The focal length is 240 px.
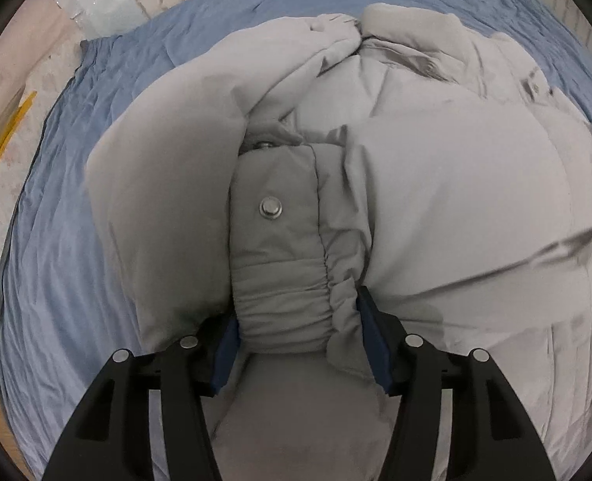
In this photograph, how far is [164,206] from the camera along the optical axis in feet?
0.286

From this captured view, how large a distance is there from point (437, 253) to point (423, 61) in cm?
15.4

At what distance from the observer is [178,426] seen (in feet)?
0.136

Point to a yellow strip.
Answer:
(9, 132)

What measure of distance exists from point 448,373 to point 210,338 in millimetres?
86

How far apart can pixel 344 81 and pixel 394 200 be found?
0.091 meters

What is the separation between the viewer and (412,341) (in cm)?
7.3

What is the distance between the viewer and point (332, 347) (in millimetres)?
101

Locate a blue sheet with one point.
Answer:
(55, 242)

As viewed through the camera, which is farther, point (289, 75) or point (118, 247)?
point (289, 75)

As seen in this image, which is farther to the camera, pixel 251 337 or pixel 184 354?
pixel 251 337

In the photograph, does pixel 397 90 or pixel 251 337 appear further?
pixel 397 90

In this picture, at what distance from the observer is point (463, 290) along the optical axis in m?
0.093

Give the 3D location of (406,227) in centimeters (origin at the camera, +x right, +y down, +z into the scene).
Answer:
(5.0, -0.6, 10.1)

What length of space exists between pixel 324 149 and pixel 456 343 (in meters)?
0.119

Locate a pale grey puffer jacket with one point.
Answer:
(454, 183)

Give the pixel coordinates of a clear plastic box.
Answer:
(102, 7)

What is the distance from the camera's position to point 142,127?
87mm

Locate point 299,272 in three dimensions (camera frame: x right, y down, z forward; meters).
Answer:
(0.002, 0.014, 0.103)

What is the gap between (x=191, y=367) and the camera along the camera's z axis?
0.218 ft

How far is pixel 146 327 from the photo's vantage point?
0.280 ft

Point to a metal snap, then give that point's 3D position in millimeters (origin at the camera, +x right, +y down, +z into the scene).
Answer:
(271, 207), at (-11, -14, 103)
